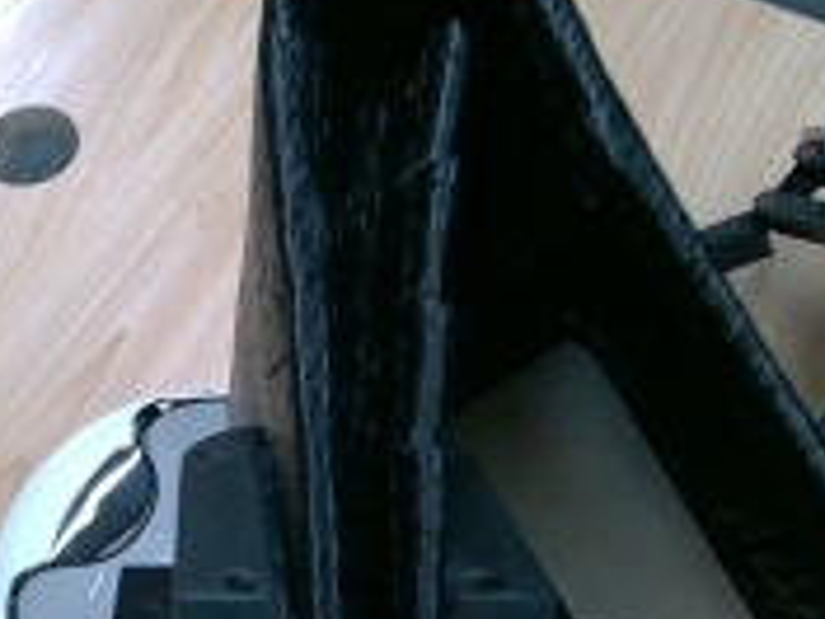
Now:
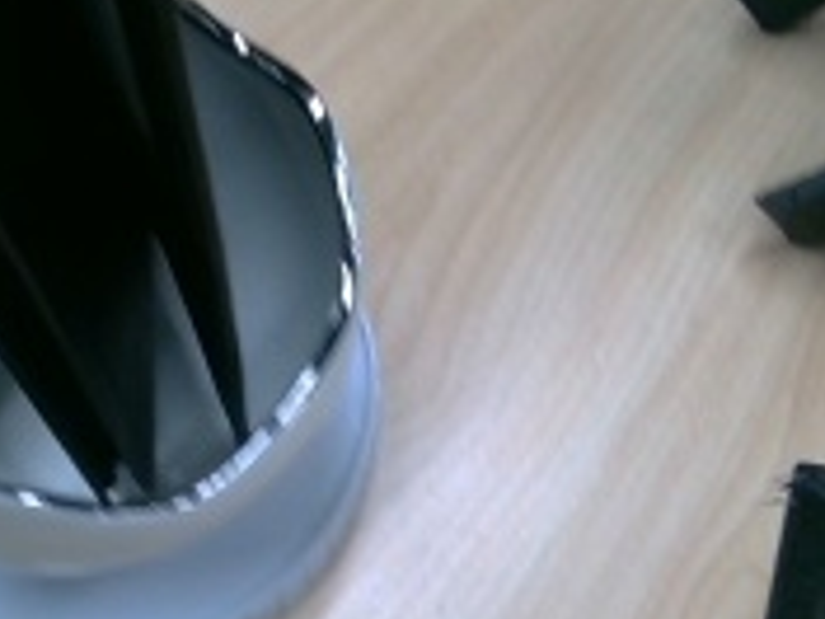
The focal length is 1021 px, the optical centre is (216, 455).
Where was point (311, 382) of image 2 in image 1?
out of view
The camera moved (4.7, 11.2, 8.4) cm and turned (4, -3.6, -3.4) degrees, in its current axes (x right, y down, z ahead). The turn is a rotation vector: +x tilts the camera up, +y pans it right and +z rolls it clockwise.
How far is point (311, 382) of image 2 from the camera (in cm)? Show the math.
In image 1: out of view, so can't triangulate
Estimated depth ~ 20.9 cm
